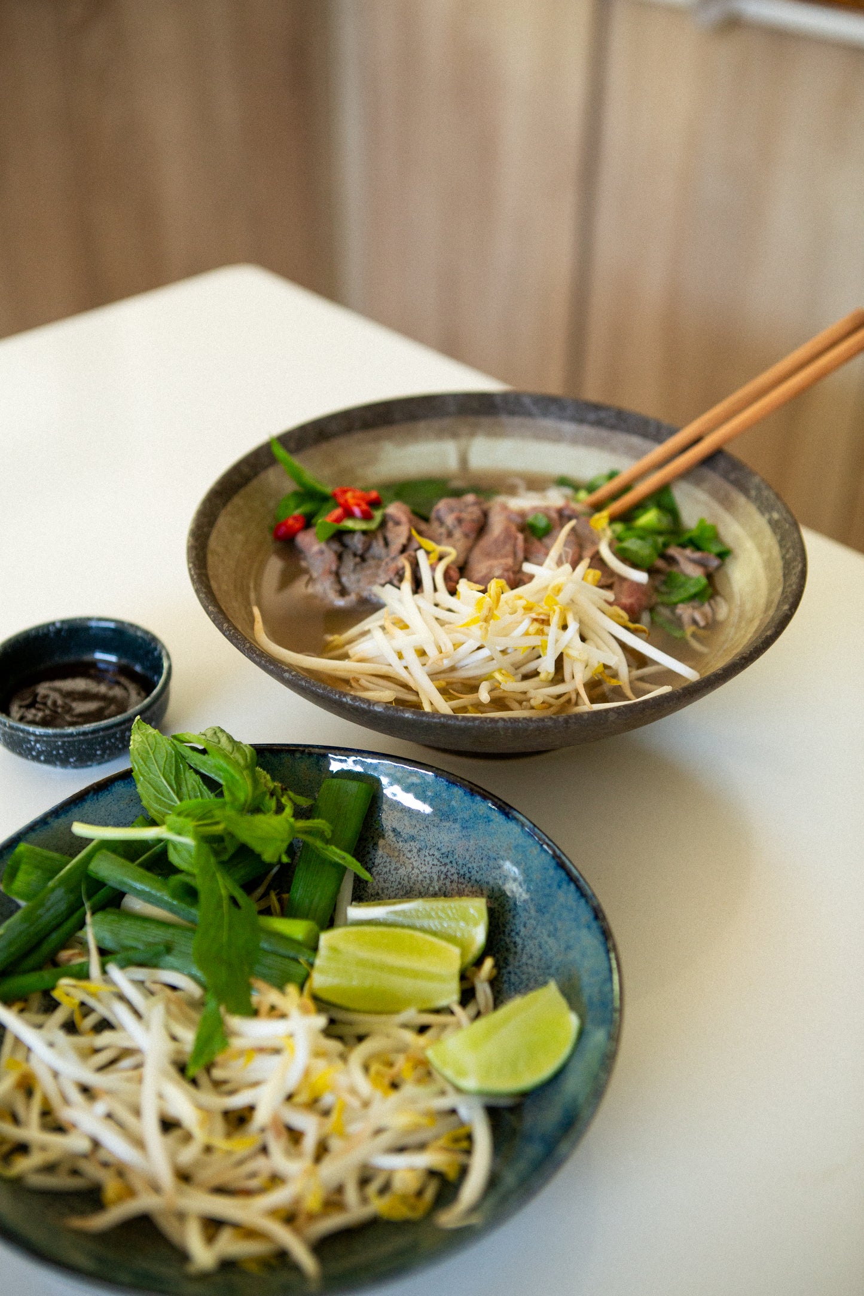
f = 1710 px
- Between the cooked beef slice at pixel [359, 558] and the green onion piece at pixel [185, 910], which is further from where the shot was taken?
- the cooked beef slice
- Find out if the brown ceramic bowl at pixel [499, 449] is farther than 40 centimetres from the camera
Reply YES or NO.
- YES
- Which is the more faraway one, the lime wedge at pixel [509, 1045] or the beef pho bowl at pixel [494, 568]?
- the beef pho bowl
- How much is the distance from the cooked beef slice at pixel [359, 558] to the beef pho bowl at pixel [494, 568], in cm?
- around 5.1 centimetres
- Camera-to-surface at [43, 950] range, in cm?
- around 48.4 centimetres
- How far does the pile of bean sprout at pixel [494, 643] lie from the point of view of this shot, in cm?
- around 57.5 centimetres
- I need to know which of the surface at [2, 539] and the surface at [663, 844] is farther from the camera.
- the surface at [2, 539]
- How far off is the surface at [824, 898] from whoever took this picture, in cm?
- around 54.4 centimetres
